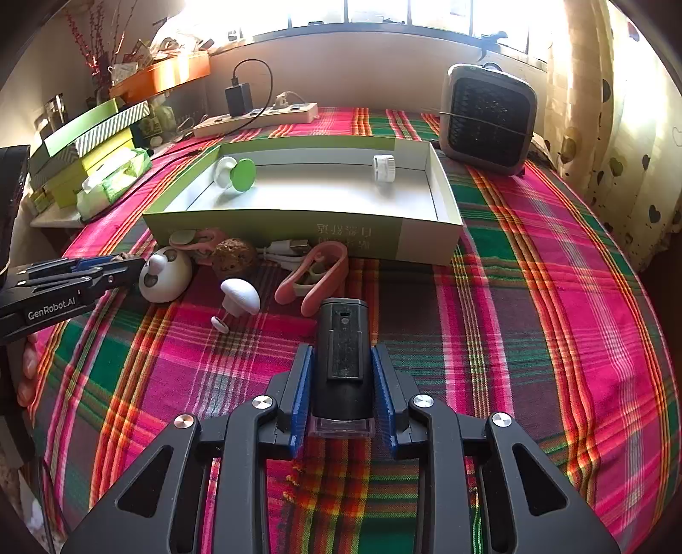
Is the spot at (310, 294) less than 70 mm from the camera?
No.
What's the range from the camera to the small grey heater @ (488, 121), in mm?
219 mm.
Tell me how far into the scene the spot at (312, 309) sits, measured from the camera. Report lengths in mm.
139 mm.
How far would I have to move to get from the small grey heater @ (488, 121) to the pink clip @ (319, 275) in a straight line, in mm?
266 mm.
